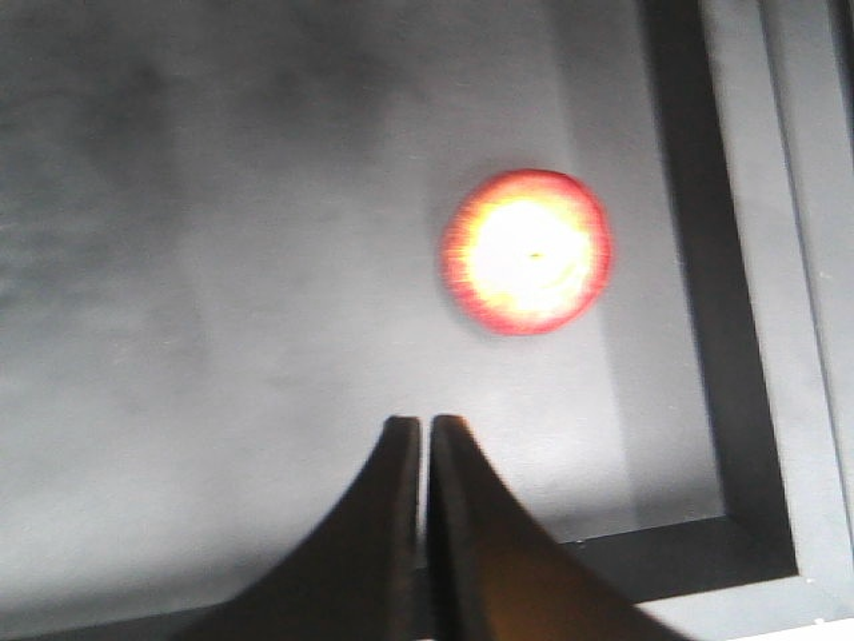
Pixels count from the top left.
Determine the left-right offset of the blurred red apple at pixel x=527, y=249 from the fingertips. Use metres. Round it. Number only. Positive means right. 0.04
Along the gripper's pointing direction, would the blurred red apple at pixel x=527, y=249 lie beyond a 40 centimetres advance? no
